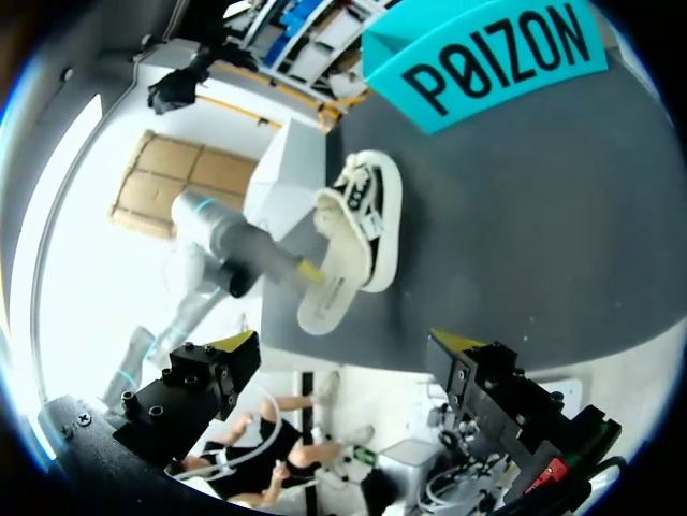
pixel (x=156, y=309) depth beyond pixel (x=402, y=100):
81.1 centimeters
pixel (x=386, y=337) depth from viewpoint:
32.4 centimeters
distance between pixel (x=203, y=89) and pixel (x=156, y=309):
198.9 centimeters
